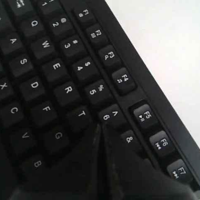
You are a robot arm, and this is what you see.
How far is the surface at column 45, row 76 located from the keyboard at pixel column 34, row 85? 1 centimetre
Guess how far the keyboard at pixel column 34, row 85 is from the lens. 14 centimetres
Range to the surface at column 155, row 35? 16 centimetres
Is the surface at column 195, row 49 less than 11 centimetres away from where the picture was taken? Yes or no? no
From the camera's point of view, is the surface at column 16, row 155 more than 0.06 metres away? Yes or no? yes
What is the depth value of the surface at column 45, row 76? 14 centimetres
